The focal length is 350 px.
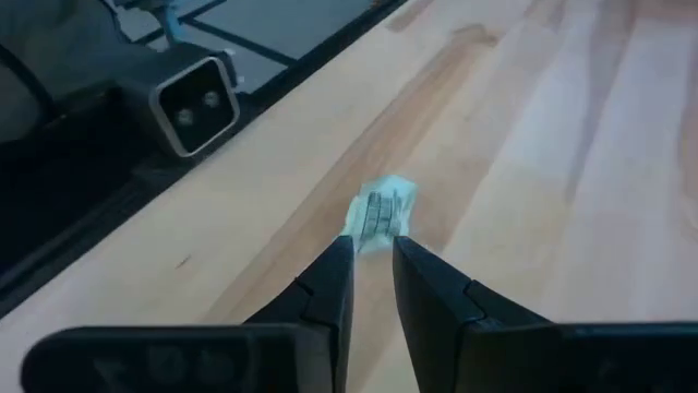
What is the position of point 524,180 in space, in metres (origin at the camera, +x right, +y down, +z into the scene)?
(0.100, -0.008, 0.200)

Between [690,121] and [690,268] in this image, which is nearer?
[690,268]

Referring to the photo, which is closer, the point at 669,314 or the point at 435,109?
the point at 669,314

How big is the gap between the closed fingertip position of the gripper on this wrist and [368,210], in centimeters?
7.0

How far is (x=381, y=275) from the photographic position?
0.164 meters

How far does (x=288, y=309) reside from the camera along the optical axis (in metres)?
0.063

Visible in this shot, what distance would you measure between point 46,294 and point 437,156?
206mm

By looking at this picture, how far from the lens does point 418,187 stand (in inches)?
7.72

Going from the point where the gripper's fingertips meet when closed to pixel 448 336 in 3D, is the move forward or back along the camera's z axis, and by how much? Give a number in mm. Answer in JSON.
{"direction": "back", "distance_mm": 44}

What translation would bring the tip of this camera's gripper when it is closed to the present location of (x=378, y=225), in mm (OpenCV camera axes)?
(5, -3, 65)

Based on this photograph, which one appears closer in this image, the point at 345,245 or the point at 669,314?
the point at 345,245

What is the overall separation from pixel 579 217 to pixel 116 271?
23.2cm

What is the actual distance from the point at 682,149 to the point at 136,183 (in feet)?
1.063

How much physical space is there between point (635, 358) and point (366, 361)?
0.387ft

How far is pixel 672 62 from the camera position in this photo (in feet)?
0.909

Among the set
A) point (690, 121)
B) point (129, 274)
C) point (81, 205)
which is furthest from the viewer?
point (690, 121)

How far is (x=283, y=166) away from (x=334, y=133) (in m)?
0.040

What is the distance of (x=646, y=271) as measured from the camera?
6.58 inches

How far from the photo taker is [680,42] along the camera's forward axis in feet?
0.971

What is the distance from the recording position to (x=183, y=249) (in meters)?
0.171

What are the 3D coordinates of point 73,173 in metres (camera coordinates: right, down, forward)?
(-0.154, -0.012, 0.199)

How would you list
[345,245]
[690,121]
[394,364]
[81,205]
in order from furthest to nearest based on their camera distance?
1. [690,121]
2. [81,205]
3. [394,364]
4. [345,245]

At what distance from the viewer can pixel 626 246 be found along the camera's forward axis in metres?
0.175

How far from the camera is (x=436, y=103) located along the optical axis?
0.241 m

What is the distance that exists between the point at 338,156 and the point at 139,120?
10.5 cm

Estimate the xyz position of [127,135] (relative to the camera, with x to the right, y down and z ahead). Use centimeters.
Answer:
(-13.4, -3.5, 21.5)

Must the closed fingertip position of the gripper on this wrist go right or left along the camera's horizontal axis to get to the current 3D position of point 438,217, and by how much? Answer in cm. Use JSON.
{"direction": "right", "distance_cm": 3.7}
